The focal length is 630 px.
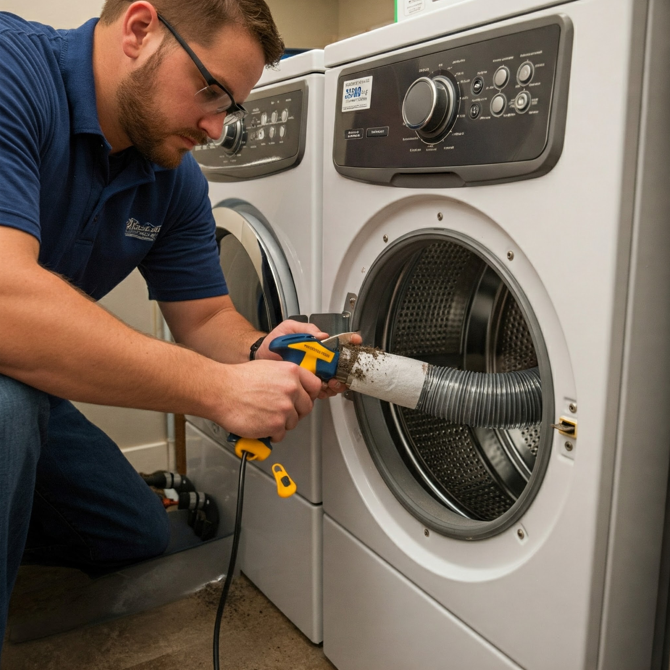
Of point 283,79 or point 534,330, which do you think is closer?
point 534,330

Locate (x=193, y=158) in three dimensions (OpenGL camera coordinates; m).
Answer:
(-0.25, 0.31, -1.13)

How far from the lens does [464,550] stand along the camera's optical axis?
0.80 metres

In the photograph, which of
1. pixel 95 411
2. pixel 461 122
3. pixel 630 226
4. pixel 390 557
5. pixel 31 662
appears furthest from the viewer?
pixel 95 411

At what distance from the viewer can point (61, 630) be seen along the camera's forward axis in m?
1.18

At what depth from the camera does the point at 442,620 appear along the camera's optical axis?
83cm

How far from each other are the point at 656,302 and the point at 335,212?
467 mm

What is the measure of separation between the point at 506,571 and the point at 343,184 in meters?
0.56

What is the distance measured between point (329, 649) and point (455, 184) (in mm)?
815

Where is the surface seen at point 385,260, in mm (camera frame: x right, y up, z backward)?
(69, 102, -871)

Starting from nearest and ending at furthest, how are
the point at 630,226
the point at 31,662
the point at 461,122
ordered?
the point at 630,226, the point at 461,122, the point at 31,662

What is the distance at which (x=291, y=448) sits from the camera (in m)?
1.13

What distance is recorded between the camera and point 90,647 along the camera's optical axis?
3.80 ft

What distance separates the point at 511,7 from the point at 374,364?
0.44 meters

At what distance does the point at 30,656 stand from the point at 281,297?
0.78 metres

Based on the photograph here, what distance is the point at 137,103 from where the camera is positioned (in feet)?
2.81

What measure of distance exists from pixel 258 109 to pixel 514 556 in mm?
840

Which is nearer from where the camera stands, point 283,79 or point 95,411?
point 283,79

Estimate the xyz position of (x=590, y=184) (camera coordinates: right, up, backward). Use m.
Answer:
(0.24, 0.14, -0.60)

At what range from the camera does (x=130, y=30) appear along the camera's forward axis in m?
0.82

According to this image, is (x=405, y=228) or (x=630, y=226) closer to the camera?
(x=630, y=226)

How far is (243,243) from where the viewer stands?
1146 millimetres

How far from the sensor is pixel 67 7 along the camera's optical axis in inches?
60.8
